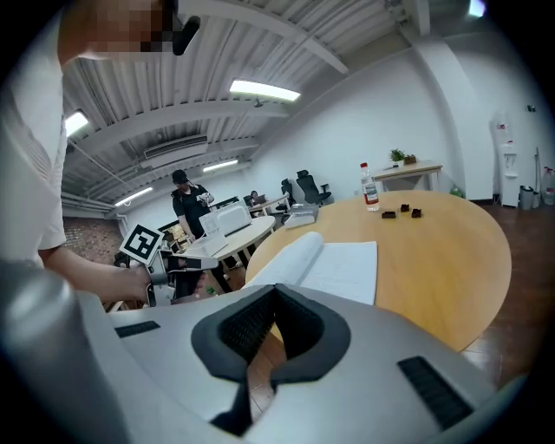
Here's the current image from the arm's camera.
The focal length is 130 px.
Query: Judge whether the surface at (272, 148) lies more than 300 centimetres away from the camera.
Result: yep
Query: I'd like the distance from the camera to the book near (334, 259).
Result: around 33 centimetres
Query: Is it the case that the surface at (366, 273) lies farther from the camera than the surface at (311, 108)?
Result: nope
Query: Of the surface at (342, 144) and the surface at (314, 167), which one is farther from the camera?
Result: the surface at (314, 167)
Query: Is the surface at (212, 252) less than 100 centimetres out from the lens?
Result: yep
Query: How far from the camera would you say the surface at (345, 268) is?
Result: around 28 centimetres
